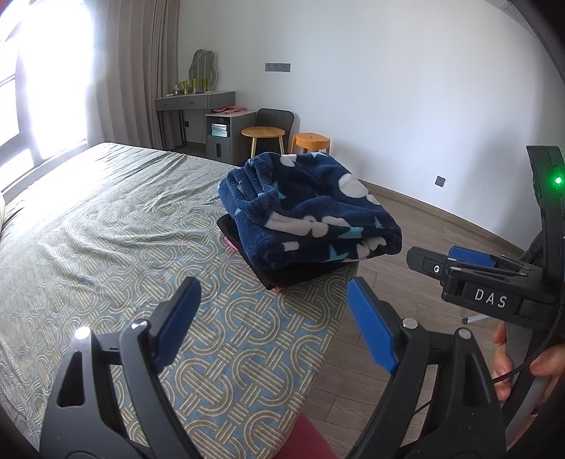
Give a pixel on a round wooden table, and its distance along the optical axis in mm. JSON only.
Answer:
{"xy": [263, 132], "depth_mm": 1802}

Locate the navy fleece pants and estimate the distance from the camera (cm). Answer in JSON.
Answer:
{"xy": [310, 212], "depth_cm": 27.9}

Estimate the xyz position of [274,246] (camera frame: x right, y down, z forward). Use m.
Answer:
(0.001, 0.024, 0.265)

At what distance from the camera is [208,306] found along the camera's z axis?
29.3 centimetres

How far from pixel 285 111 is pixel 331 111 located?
43.6 centimetres

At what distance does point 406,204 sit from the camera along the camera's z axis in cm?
168.8

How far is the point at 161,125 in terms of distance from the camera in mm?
2183

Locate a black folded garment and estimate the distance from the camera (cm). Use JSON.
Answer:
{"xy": [282, 275], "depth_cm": 29.2}

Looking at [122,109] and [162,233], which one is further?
[122,109]

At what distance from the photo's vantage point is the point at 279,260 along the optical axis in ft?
0.901

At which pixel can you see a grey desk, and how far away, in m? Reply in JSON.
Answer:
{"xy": [197, 102], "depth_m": 1.758}

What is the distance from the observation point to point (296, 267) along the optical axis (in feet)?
0.981

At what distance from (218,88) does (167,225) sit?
85.65 inches

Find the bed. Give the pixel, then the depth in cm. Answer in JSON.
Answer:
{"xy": [106, 229], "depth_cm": 42.6}

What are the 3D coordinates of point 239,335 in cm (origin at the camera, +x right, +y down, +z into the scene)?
(-4.6, 14.5, 26.1)

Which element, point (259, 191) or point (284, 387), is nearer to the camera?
point (284, 387)

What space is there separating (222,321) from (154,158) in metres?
0.780

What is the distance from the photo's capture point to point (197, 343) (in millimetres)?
245

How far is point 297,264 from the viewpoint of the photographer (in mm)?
300

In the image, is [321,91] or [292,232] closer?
[292,232]

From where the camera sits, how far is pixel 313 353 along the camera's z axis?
248 mm

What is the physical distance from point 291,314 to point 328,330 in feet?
0.191
